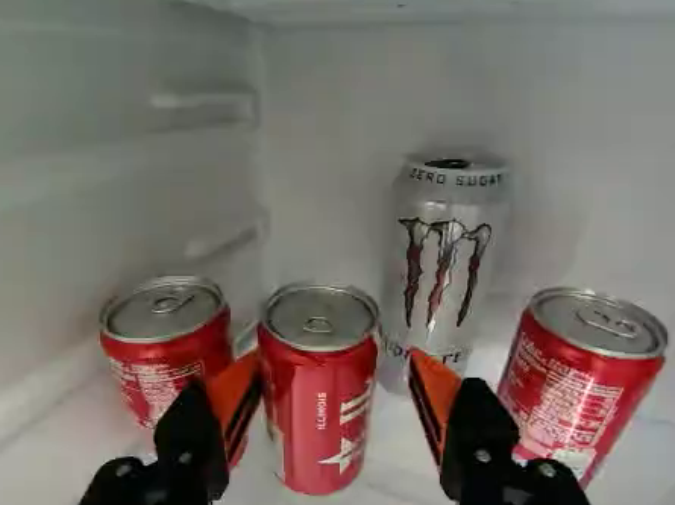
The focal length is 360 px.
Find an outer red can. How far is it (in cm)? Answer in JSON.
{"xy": [160, 358], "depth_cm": 15.2}
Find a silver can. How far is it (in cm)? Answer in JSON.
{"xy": [445, 246], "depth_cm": 19.0}
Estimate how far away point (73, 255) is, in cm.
15.9
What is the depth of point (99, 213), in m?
0.167
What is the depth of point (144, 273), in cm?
19.7
